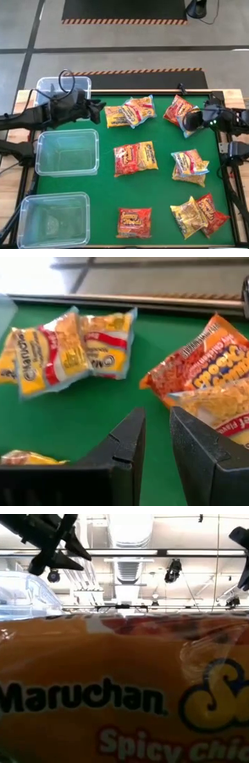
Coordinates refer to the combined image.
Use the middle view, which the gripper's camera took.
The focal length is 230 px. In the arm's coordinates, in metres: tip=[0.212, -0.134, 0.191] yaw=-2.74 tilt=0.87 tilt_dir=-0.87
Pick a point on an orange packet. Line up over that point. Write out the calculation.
Orange packet: at (211, 360)
Where the gripper would land: (201, 462)
Error right in the picture ≈ 0.029 m
Error up in the picture ≈ 0.117 m
Picture right, in the arm's axes = (cos(yaw), sin(yaw)) = (cos(-2.74), sin(-2.74)) = (-0.920, -0.391)
Picture up, in the arm's axes = (-sin(yaw), cos(yaw)) = (0.391, -0.920)
Move = error right × picture right + error up × picture up = 0.029 × (-0.920, -0.391) + 0.117 × (0.391, -0.920) = (0.019, -0.119) m
Target = tip + move = (0.212, -0.134) + (0.019, -0.119) = (0.231, -0.253) m
Distance to move = √(0.019² + (-0.119)²) = 0.121 m
Already lined up (within 0.02 m)? 0.121 ≥ 0.02, so no
